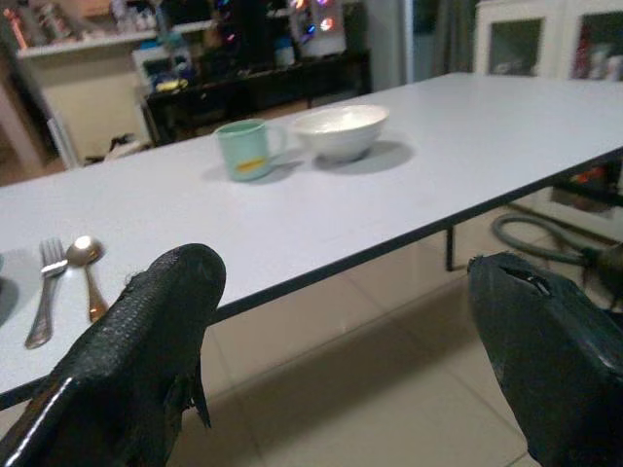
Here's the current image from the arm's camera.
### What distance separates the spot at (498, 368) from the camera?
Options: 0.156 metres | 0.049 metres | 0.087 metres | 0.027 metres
0.087 metres

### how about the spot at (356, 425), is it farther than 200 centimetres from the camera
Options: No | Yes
No

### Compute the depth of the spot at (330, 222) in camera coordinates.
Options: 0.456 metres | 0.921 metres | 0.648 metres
0.456 metres

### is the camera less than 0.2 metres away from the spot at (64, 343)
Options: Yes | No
No

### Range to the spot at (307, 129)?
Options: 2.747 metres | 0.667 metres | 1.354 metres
0.667 metres

